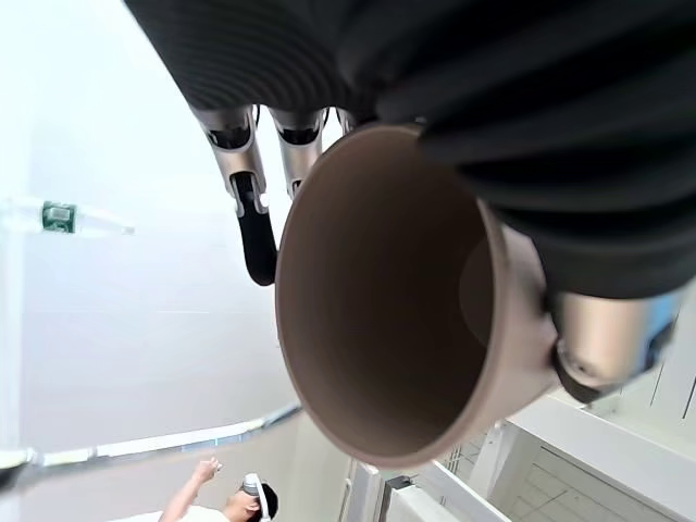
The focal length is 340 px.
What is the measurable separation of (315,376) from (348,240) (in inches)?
2.00

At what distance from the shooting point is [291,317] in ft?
0.408

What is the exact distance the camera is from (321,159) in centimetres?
10.1

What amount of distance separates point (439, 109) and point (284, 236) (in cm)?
7.8

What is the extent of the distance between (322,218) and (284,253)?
0.062 feet

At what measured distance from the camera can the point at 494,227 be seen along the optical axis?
0.061 m

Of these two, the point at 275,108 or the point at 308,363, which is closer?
the point at 275,108

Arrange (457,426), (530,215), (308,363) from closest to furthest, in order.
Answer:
(530,215) → (457,426) → (308,363)

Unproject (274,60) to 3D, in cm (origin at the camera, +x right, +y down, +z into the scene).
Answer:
(-1.7, -4.6, 7.1)

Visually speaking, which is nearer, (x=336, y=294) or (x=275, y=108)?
(x=275, y=108)

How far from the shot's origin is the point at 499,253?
0.061 m

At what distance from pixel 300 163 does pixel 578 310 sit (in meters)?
0.111

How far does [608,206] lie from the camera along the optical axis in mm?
45

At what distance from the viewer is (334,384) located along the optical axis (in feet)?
0.401

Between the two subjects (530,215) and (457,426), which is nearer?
(530,215)

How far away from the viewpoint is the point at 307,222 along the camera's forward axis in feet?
0.387

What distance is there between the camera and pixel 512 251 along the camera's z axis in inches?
2.41

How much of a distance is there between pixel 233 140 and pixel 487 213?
0.095 metres

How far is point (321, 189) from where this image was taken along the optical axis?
0.359 ft

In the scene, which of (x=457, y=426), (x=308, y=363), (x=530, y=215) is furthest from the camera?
(x=308, y=363)

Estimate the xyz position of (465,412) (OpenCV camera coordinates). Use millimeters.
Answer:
(24, 28, 72)

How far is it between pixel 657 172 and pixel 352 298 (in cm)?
10.6

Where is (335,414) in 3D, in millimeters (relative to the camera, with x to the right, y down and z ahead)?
(-6, 44, 114)
